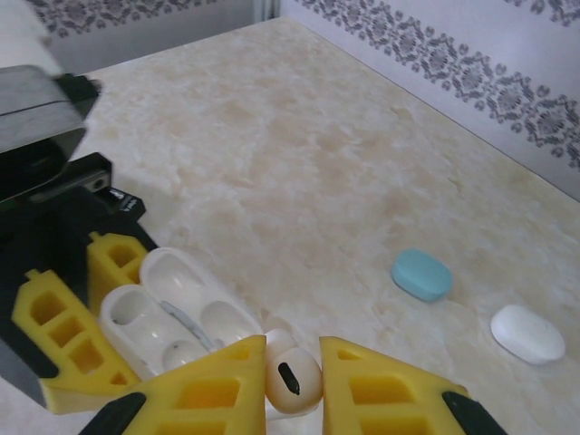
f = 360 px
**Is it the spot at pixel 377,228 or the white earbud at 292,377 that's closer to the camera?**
The white earbud at 292,377

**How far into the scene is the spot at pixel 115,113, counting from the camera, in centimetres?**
About 51.1cm

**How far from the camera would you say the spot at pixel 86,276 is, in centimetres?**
About 15.9cm

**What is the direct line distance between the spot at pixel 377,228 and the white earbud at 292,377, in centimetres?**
About 35.1cm

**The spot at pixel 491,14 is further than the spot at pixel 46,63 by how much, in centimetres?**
About 33.6cm

